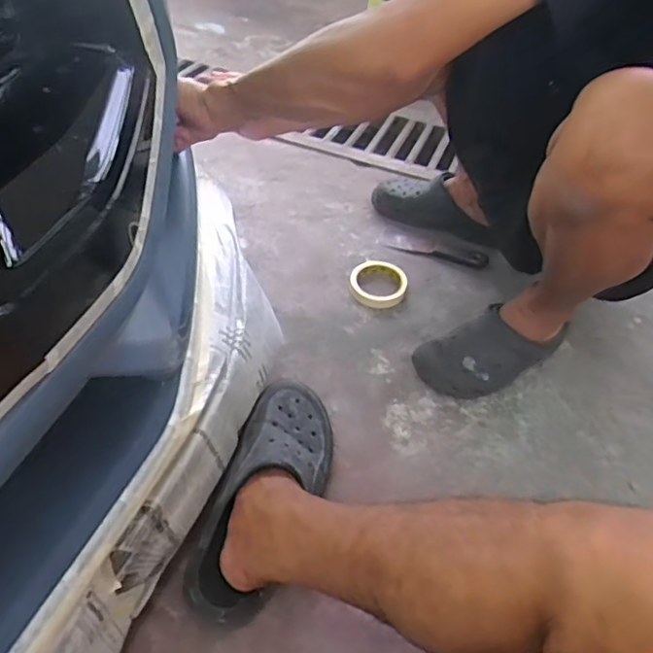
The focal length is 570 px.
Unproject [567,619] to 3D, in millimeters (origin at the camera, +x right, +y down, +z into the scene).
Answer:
(159, 193, 377)

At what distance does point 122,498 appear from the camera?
0.482m

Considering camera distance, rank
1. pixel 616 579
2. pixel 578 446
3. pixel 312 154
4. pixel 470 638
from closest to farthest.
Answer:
pixel 616 579 < pixel 470 638 < pixel 578 446 < pixel 312 154

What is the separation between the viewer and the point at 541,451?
791 mm

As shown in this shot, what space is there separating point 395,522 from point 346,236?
650mm

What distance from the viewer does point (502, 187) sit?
0.845 metres

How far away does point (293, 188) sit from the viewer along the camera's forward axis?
44.55 inches

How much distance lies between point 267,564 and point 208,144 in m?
0.944

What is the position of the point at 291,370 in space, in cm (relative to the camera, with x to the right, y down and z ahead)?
(-5.2, 6.4, 83.3)

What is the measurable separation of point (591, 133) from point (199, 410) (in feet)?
1.430

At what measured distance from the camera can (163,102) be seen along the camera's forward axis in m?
0.399

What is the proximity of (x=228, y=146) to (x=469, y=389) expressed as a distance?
0.773m

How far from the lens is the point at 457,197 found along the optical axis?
102.0cm

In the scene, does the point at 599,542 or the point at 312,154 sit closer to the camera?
the point at 599,542

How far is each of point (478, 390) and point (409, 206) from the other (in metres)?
0.403

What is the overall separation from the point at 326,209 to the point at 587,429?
587 mm

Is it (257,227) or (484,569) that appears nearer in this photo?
(484,569)

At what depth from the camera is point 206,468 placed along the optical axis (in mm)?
603

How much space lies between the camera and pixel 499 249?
0.953m

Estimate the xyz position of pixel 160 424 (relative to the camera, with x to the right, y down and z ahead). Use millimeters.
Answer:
(-154, 91, 530)

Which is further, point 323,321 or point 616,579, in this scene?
point 323,321

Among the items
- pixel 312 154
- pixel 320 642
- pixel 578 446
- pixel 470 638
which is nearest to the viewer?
pixel 470 638

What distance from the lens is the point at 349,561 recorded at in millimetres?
499
